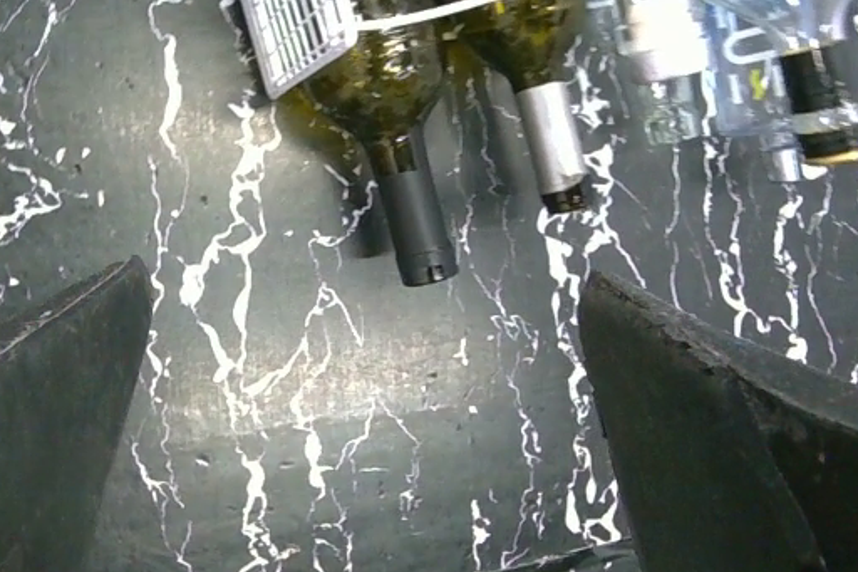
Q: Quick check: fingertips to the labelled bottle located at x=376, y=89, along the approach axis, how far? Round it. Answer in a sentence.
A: Only counting the approach direction, the labelled bottle located at x=376, y=89 is forward of the fingertip plane by 17 centimetres.
